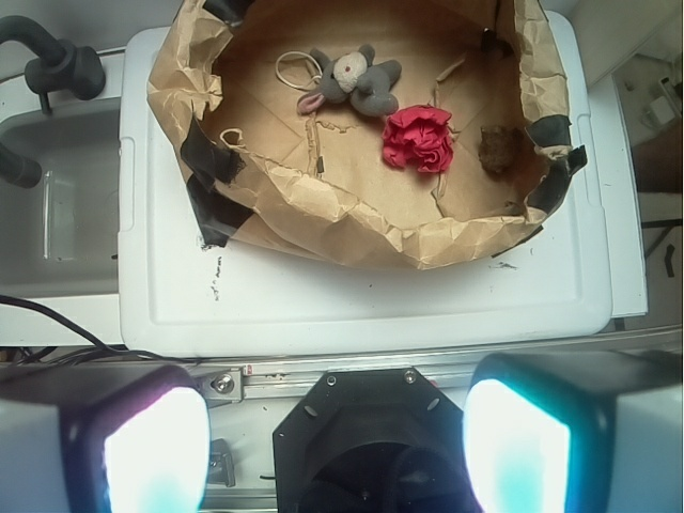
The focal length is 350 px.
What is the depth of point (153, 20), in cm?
31.2
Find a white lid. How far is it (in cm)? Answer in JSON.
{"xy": [354, 298], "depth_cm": 29.2}
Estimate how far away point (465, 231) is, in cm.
19.2
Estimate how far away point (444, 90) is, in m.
0.299
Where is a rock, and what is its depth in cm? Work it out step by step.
Position in the image: (496, 150)
Endpoints: (493, 174), (501, 126)
Size in pixels = sqrt((501 - 493)^2 + (174 - 126)^2) = 49 px
Physical size: about 3.7 cm
Depth = focal length * physical size / size in pixels = 350 * 3.7 / 49 = 26.4 cm
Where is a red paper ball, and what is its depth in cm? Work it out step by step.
Position in the image: (419, 139)
Endpoints: (383, 139), (452, 139)
Size in pixels = 452 - 383 = 69 px
Physical size: about 5.4 cm
Depth = focal length * physical size / size in pixels = 350 * 5.4 / 69 = 27.4 cm
